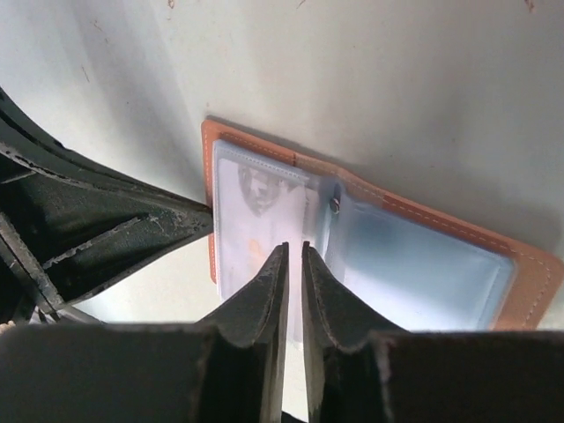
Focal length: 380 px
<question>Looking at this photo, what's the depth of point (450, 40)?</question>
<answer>10.8 cm.</answer>
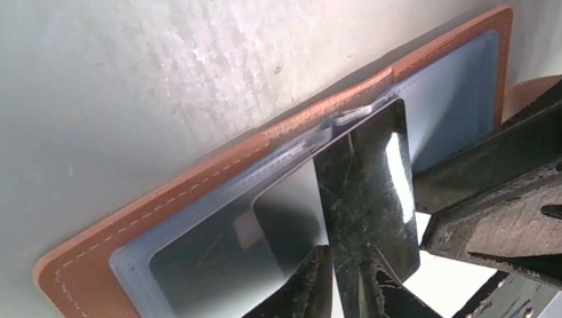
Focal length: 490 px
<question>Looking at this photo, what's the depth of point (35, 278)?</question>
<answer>10.4 cm.</answer>
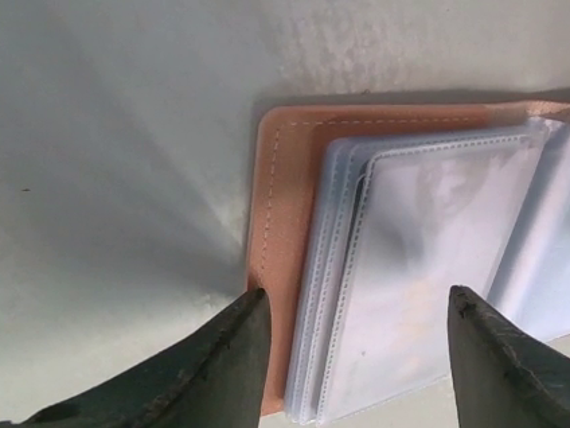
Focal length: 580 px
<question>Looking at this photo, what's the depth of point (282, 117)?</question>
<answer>12.5 cm.</answer>
